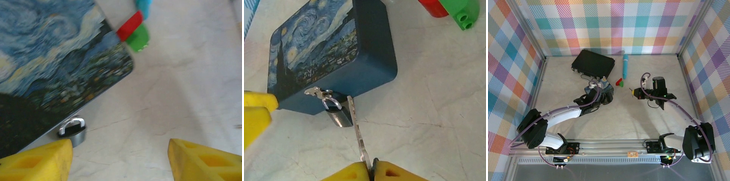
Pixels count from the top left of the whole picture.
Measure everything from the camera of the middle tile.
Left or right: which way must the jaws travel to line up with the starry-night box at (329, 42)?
Left for the starry-night box at (329, 42).
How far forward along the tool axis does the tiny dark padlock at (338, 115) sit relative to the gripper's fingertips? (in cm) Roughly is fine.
The tiny dark padlock at (338, 115) is 18 cm ahead.
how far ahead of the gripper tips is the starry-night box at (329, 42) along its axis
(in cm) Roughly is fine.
Something like 19 cm.
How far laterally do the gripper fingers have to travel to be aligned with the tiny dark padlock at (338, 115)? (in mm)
Maybe 40 mm to the left.
